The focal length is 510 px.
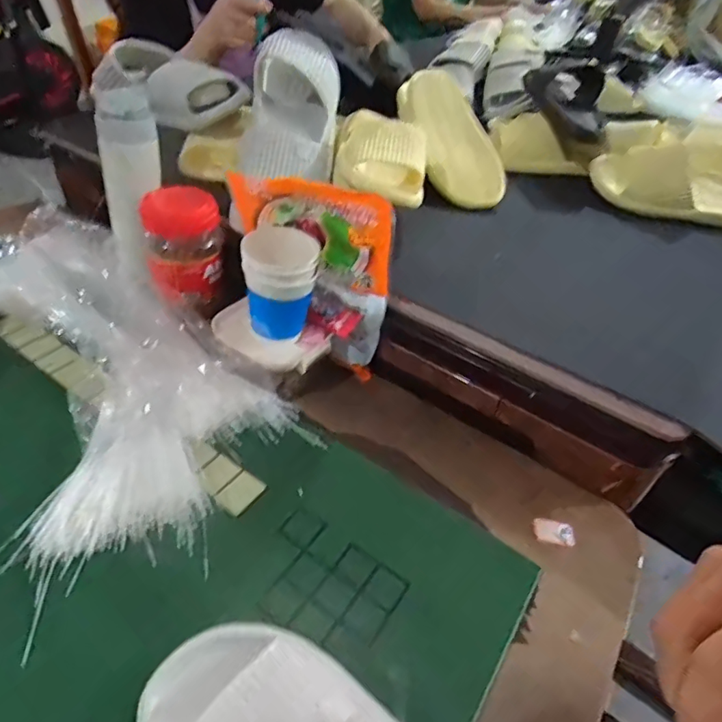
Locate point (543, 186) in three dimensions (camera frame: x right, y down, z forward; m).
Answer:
(0.307, -0.293, 0.858)

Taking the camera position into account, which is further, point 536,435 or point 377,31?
point 377,31

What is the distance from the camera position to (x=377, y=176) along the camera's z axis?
2.090 ft

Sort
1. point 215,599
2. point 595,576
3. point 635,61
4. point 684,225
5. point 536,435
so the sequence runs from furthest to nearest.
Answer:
point 635,61, point 684,225, point 536,435, point 595,576, point 215,599

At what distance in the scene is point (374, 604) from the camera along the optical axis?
398mm

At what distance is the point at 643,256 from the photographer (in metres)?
0.893

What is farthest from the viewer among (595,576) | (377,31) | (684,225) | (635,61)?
(635,61)

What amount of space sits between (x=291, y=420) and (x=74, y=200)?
23.70 inches

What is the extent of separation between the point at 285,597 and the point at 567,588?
0.773ft

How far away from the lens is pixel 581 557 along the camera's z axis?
453 mm

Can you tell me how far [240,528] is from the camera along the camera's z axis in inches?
17.04

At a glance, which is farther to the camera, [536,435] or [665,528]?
[665,528]

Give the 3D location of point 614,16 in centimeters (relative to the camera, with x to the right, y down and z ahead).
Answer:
(79.4, -107.8, 159.1)

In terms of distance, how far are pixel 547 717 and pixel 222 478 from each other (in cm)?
31.4

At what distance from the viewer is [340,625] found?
0.385m

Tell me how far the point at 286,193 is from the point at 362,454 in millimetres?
264

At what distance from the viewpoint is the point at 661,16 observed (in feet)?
4.936

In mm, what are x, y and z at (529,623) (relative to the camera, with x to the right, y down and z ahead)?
(133, 207, 402)

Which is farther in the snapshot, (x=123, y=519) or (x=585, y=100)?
(x=585, y=100)

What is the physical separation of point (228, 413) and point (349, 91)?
2.330 feet

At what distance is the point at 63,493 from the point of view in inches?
16.41

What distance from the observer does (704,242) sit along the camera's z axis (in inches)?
31.40

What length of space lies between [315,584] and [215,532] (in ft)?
0.311
